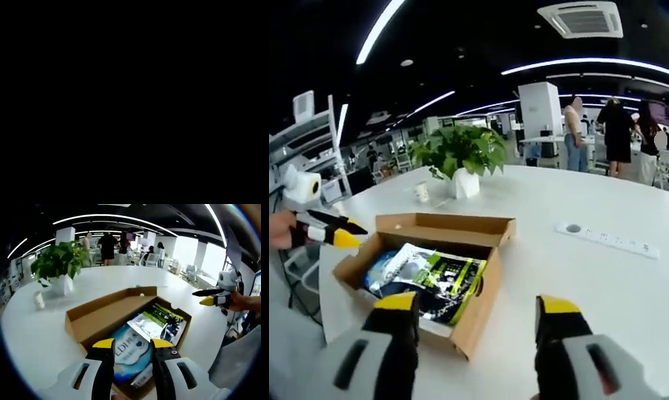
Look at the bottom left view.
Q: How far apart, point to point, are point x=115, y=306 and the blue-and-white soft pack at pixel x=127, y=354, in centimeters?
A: 18.1cm.
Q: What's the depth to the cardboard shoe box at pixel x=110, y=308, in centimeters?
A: 29.2cm.
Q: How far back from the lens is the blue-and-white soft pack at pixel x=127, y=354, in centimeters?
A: 17.0cm.
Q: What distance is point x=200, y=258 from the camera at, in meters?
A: 3.306m.
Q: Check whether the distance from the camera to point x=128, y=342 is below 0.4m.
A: Yes.
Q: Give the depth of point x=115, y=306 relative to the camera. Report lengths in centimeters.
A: 30.8cm.
